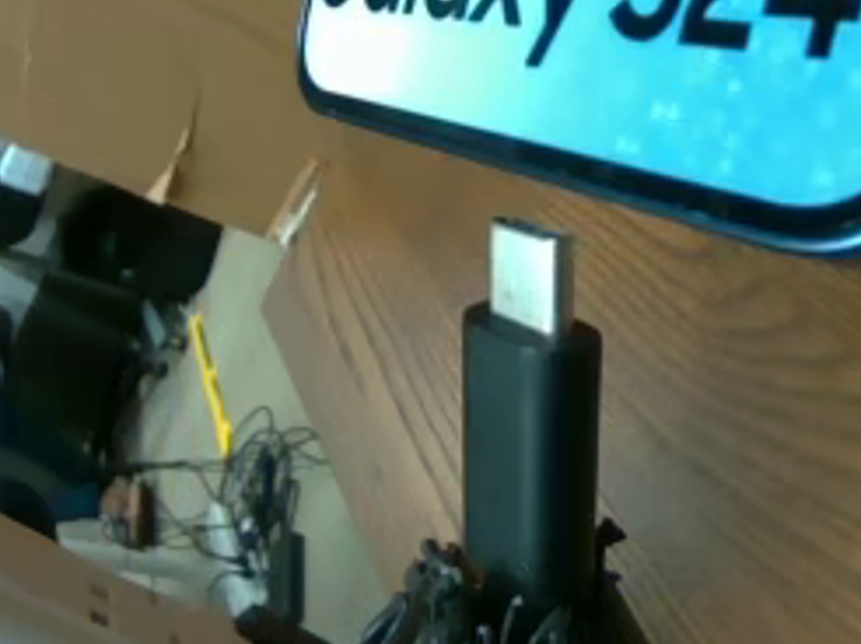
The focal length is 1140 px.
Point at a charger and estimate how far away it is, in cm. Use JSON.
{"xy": [530, 411], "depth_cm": 8.5}
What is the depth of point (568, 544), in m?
0.085
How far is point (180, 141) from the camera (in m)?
0.864
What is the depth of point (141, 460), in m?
3.499
